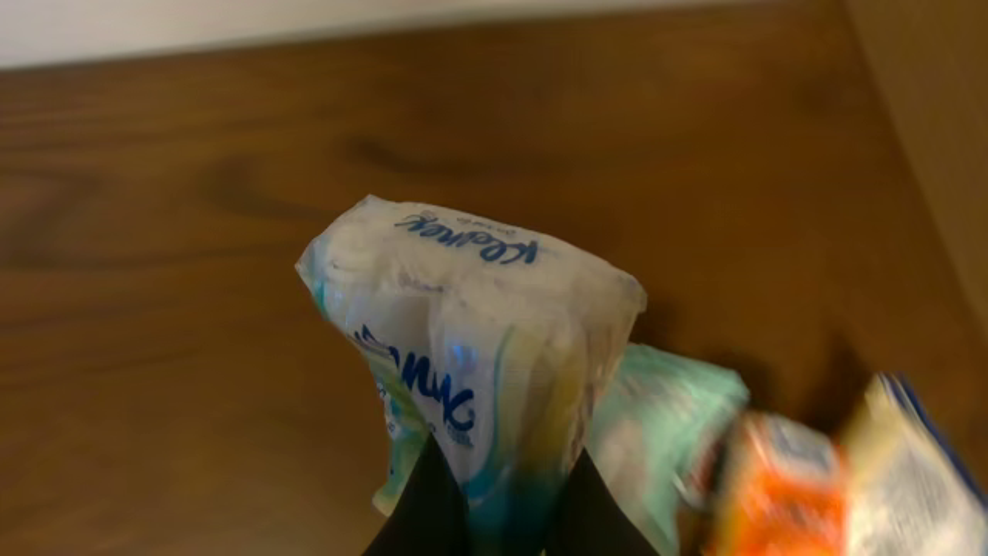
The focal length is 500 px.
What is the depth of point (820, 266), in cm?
34.0
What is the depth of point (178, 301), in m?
0.250
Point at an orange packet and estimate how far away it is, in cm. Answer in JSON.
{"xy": [780, 507], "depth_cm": 23.4}
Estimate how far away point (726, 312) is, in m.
0.317
